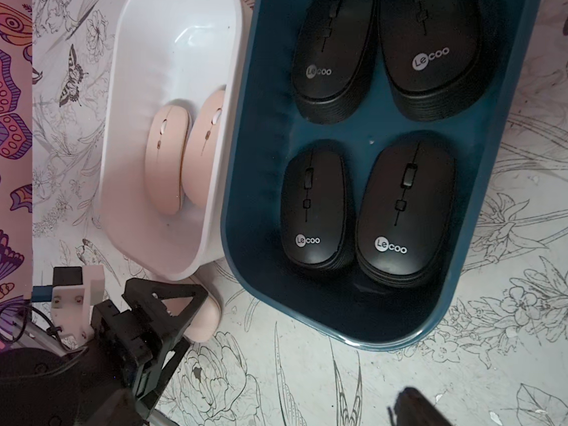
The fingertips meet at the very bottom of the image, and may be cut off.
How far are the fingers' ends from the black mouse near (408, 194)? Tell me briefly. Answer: 6.7 inches from the fingertips.
